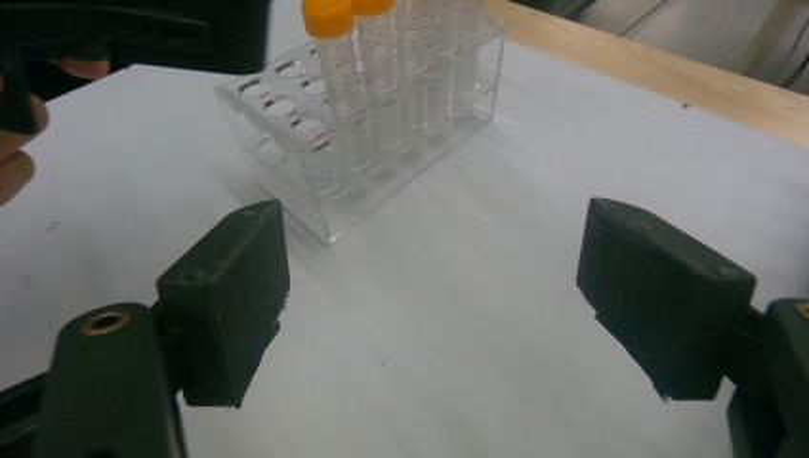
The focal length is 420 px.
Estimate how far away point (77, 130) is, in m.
0.32
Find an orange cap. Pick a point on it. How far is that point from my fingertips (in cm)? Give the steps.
Where the fingertips would meet: at (436, 253), depth ≈ 11.2 cm
Orange cap: at (329, 21), depth ≈ 16.9 cm
Forward = object depth − fingertip depth = 16.9 − 11.2 = 5.7 cm
Right of the fingertips ≈ -4.0 cm
Down from the fingertips ≈ -9.1 cm
Straight-line distance = √(forward² + right² + down²) = √(5.7² + (-4.0)² + (-9.1)²) = 11.5 cm
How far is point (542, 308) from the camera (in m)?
0.21
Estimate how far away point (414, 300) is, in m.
0.22
